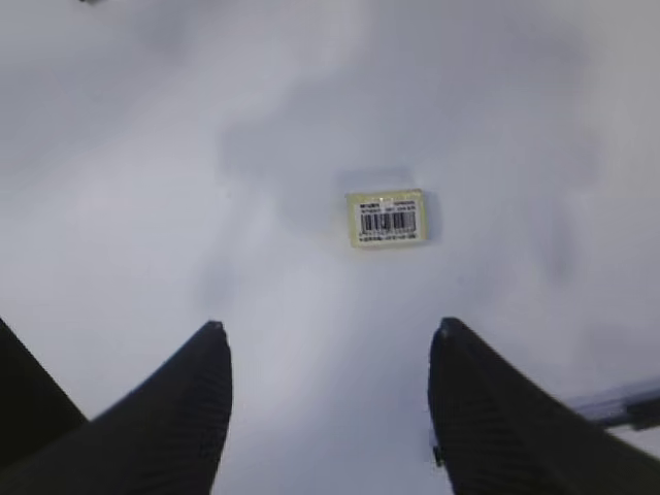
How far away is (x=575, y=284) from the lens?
217 millimetres

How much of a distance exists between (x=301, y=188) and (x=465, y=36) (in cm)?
9.5

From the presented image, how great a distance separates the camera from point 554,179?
0.22m

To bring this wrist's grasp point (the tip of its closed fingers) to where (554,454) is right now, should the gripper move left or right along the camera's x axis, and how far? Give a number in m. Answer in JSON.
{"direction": "right", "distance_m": 0.031}

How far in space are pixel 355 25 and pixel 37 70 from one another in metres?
0.14

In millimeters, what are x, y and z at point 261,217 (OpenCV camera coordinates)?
(-31, -5, 225)

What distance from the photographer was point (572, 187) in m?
0.21

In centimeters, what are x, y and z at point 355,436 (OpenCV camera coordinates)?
(1.0, 9.3, 22.5)

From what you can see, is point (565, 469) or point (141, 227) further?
point (141, 227)

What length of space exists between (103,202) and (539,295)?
197 mm

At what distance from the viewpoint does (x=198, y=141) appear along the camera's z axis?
22.7 cm

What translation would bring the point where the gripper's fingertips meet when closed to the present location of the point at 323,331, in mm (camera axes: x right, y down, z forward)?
(-3, 21, 104)

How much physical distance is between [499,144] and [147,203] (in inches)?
6.18

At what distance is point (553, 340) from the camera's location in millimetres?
218

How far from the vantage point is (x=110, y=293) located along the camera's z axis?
232 mm

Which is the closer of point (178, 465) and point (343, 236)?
point (178, 465)

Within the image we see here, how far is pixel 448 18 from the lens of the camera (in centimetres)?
21.7

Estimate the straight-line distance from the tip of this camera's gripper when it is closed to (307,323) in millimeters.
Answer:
106

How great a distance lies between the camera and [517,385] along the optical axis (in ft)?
0.29

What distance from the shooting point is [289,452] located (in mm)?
228

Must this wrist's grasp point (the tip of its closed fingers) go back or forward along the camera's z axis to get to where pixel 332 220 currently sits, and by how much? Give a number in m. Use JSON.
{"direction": "forward", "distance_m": 0.102}

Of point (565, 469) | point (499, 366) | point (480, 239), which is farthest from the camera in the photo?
point (480, 239)

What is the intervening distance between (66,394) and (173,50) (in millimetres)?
164

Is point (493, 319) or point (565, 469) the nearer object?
point (565, 469)

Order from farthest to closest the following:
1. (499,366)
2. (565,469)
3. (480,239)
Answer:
(480,239) → (499,366) → (565,469)

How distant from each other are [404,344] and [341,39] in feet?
0.45

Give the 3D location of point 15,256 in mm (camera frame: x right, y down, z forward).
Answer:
(-145, 13, 235)
